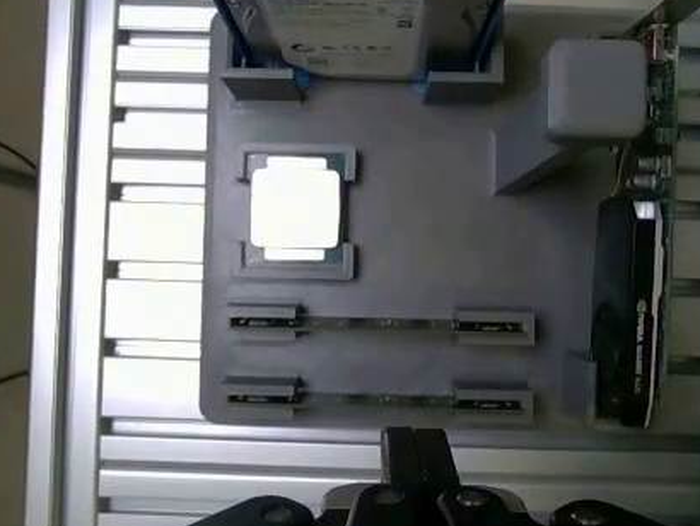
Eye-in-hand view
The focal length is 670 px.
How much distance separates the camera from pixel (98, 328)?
34.5 cm
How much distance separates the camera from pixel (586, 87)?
19.3 cm
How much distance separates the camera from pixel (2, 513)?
119.6 cm
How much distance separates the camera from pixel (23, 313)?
119.7 cm
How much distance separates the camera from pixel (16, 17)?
121.6 cm
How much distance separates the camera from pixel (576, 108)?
19.3 cm
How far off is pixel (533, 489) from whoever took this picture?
33.4 cm
